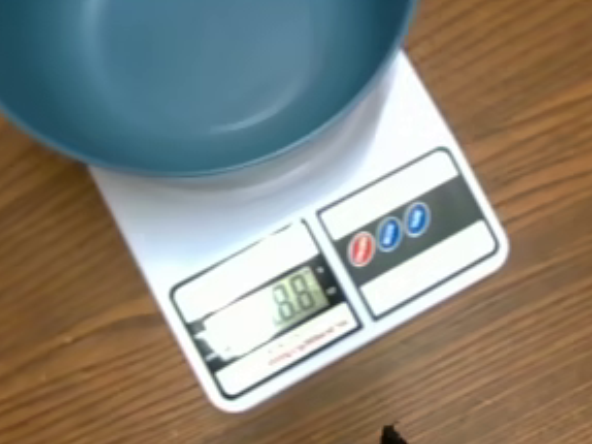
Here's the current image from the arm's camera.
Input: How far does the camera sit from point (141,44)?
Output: 30.3 centimeters
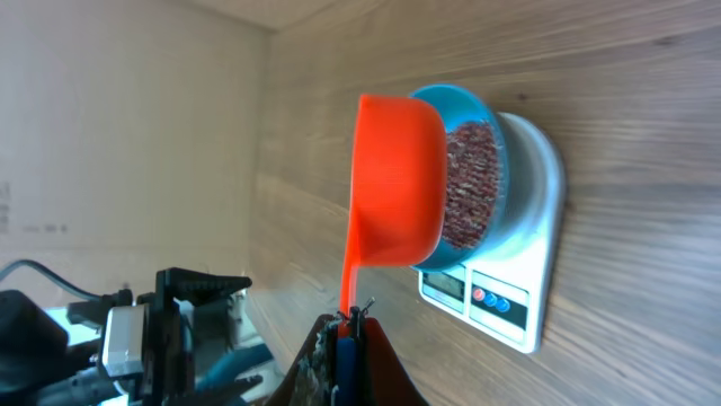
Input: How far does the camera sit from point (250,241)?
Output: 105.6 centimeters
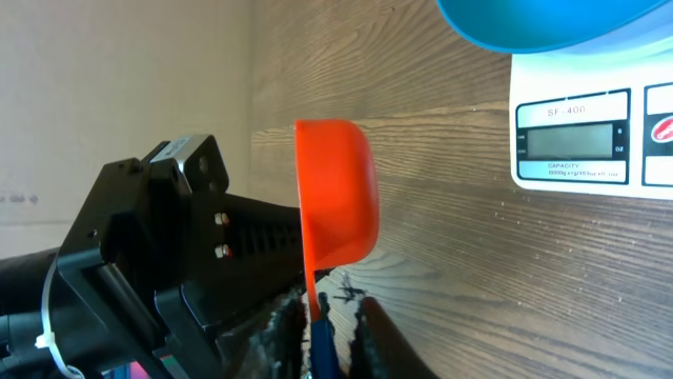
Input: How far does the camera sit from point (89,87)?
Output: 68.1 centimeters
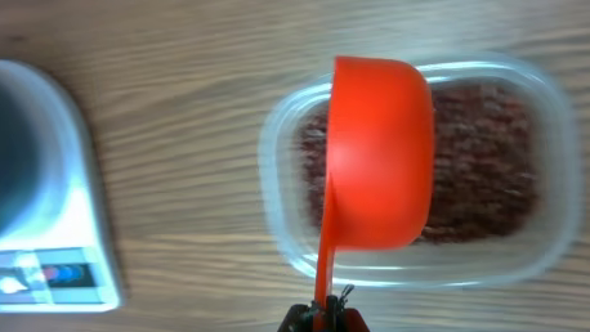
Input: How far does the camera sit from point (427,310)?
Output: 28.9 centimeters
